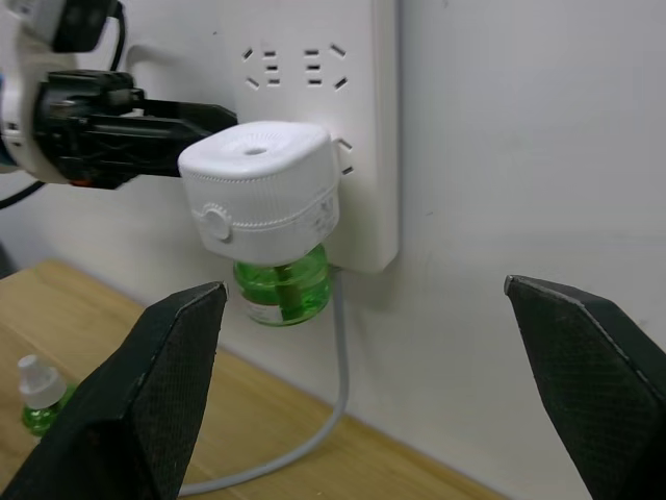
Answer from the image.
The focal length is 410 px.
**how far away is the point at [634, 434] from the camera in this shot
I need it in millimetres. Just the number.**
62

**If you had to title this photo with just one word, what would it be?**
Refill

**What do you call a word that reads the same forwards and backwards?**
It's called a palindrome, like "level".

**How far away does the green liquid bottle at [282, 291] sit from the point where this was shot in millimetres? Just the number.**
175

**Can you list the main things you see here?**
Plug-in device, green bottles, power strip, grey cable, robot gripper, table

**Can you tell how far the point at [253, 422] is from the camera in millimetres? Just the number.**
357

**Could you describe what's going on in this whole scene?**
A white plug-in device holding a container of green liquid sits against a white socket panel, with a black robotic gripper reaching it from the left. Below is a wooden surface with a small white-capped bottle on it, and a grey cable runs down from the panel. Dark gripper fingers frame the view on both sides.

